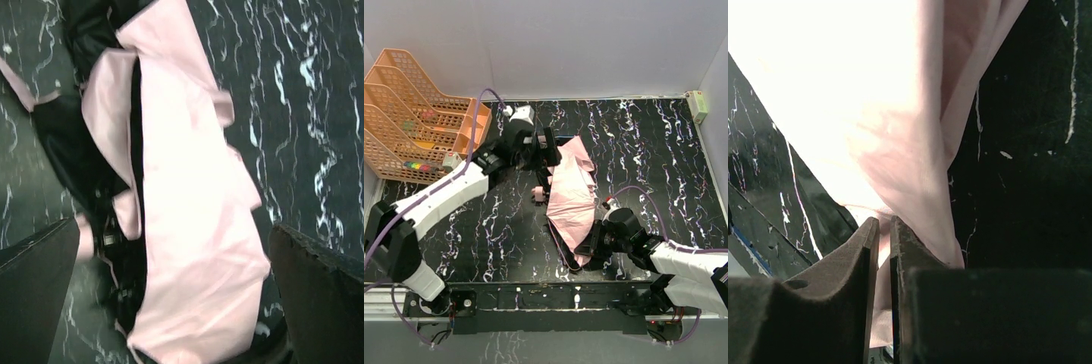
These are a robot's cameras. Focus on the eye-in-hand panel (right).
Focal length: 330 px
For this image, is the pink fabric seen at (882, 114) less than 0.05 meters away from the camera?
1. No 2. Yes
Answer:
1.
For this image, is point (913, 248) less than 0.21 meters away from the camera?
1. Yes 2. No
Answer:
1.
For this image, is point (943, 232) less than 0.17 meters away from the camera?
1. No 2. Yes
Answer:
2.
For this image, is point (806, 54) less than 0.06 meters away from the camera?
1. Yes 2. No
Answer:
2.
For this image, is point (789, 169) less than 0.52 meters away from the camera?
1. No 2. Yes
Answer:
2.
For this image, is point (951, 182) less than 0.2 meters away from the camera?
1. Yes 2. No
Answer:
1.
